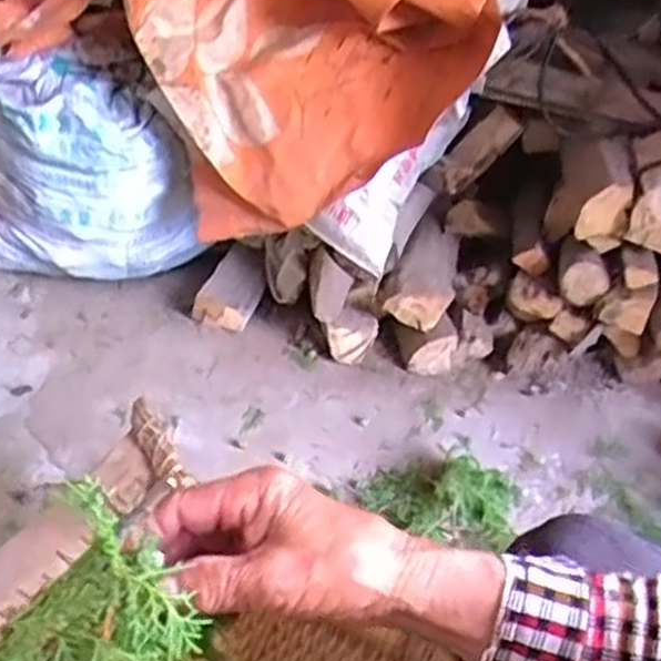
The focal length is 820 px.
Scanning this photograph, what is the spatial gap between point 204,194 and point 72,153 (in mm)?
197

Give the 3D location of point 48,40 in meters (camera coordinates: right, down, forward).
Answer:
(-0.422, -0.434, 1.265)

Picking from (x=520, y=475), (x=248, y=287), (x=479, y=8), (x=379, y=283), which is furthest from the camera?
(x=248, y=287)

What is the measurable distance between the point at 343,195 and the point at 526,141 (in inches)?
15.11

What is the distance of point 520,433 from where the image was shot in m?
1.182

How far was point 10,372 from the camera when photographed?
4.117ft

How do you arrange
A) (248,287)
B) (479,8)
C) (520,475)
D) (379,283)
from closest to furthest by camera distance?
(479,8)
(520,475)
(379,283)
(248,287)

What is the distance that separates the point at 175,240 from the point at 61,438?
0.398 m

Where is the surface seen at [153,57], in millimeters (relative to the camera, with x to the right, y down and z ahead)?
(-244, -378, 1163)

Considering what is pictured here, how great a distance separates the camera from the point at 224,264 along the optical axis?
4.537 feet

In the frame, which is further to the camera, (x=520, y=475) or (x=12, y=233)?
(x=12, y=233)

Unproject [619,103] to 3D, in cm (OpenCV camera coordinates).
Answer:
(42.0, -32.9, 119.0)

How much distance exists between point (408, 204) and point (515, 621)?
94.2 cm

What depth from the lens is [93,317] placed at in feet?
4.472

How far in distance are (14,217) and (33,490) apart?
1.632 feet

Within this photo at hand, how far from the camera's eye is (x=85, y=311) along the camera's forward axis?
1.381m

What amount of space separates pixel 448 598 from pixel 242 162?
0.913 m

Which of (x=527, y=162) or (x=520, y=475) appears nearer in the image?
(x=520, y=475)

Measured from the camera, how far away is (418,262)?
1284 mm

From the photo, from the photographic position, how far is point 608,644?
1.149ft

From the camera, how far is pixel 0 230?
1.379 metres

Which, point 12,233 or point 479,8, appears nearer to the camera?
point 479,8

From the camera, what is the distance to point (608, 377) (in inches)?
50.91
